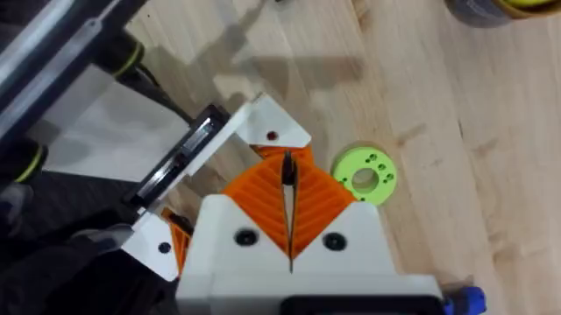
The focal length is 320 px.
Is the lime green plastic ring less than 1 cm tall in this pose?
No.
